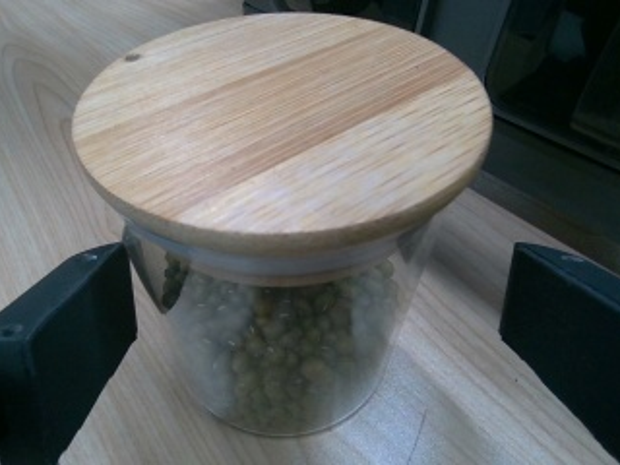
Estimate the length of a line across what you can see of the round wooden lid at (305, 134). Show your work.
Real size ≈ 7.7 cm
Opposite edges: (74, 134), (489, 134)
Apparent size = 489 - 74 = 415 px
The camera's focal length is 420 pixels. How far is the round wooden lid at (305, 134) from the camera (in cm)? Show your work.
Distance from the camera = focal length * real size / apparent size = 420 * 7.7 / 415 = 7.8 cm
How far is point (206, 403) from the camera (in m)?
0.135
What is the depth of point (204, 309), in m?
0.086
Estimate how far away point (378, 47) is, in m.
0.101
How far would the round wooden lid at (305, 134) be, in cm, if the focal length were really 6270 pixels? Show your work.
Distance from the camera = focal length * real size / apparent size = 6270 * 7.7 / 415 = 116.3 cm
